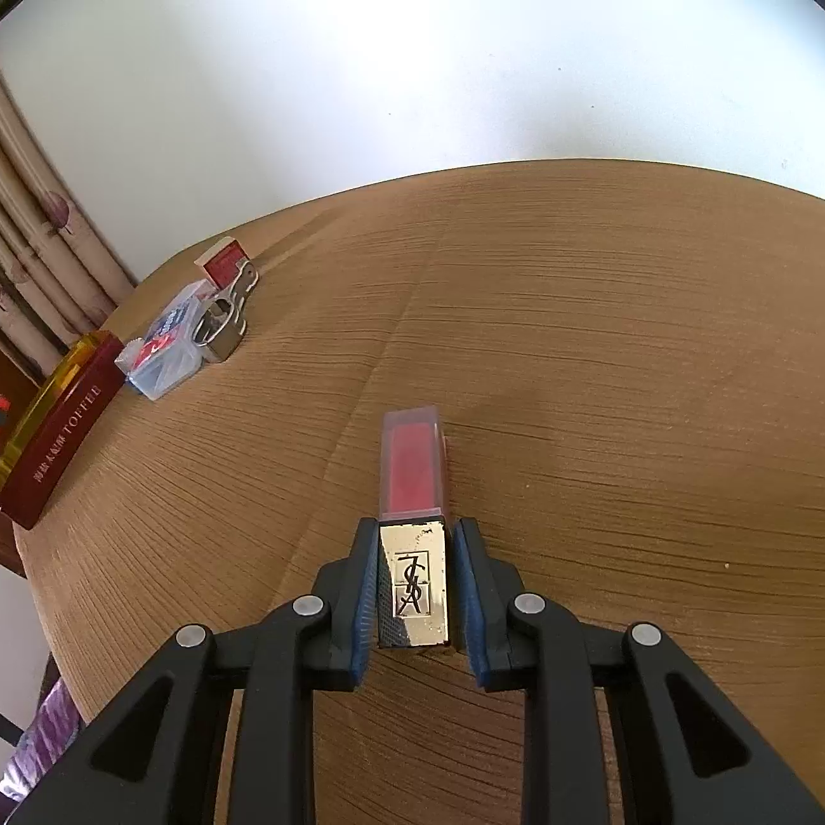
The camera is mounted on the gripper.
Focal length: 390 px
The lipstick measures 2 cm across.
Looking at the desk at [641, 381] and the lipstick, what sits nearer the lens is the lipstick.
